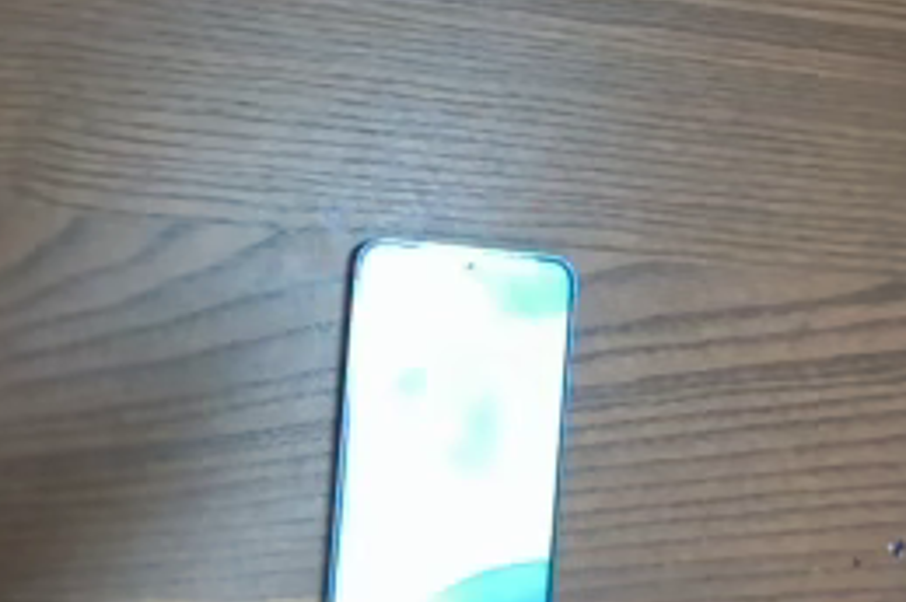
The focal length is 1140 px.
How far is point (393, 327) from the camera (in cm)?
37.0
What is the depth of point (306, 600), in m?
0.37
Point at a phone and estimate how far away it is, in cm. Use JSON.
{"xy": [459, 309], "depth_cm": 37.4}
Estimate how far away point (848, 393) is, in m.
0.41
